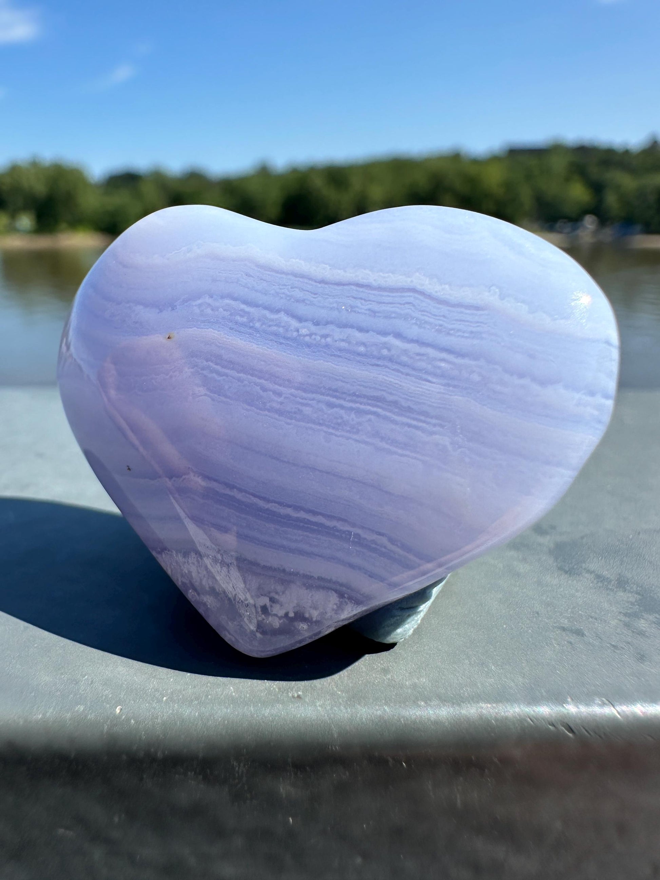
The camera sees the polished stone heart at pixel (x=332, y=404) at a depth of 0.112 m.
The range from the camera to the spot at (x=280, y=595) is 0.117 m.
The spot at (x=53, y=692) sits 0.115 m from the camera.
